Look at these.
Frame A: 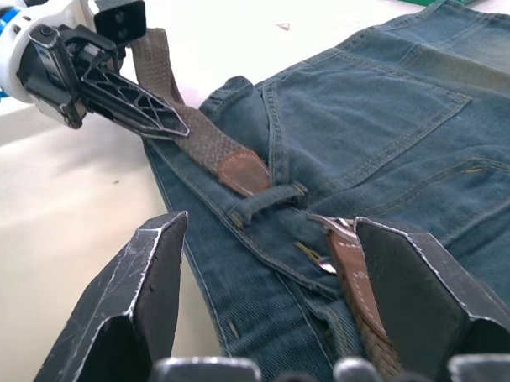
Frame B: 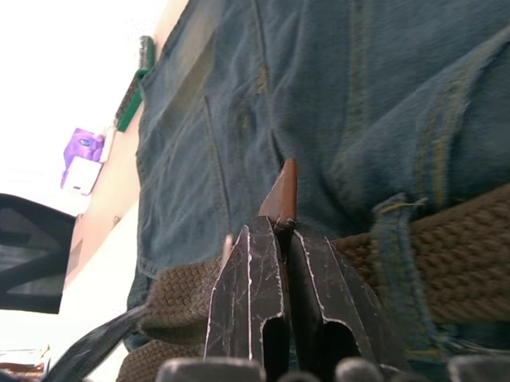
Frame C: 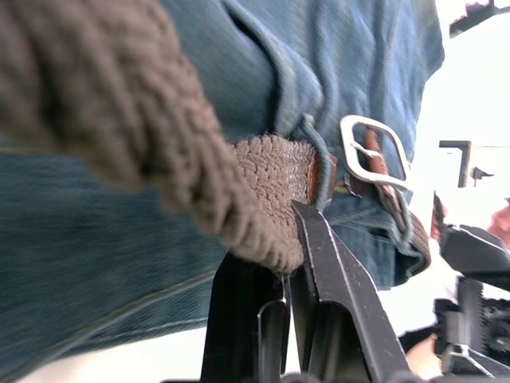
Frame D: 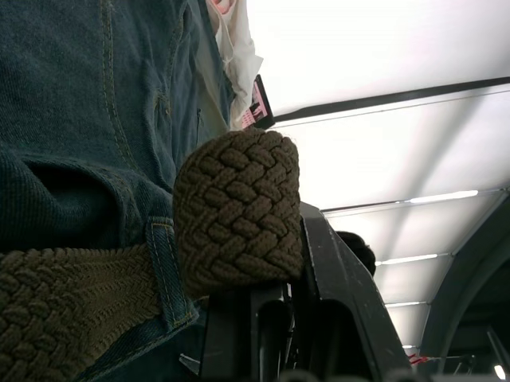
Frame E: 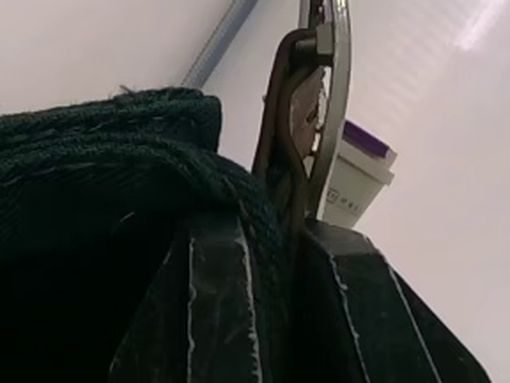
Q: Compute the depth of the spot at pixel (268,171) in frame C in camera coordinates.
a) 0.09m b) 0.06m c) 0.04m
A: a
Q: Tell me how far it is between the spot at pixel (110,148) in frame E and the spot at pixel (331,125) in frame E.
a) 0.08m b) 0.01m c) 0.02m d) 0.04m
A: d
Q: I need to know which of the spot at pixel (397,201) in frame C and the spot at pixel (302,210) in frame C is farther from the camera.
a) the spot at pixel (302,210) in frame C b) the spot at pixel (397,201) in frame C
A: b
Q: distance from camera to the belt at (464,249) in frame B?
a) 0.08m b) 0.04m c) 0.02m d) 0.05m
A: a
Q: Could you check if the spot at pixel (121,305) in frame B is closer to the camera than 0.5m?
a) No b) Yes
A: b
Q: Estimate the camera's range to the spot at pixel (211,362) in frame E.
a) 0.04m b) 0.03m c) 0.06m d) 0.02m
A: c
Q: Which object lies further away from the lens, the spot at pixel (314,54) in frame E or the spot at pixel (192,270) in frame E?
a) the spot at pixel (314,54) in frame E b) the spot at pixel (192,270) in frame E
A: a
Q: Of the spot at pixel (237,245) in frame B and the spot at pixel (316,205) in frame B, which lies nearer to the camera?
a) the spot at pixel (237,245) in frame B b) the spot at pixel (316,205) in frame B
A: a
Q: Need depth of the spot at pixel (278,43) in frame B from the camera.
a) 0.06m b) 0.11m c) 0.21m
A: c
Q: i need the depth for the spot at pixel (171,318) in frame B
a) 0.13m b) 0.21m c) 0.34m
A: a
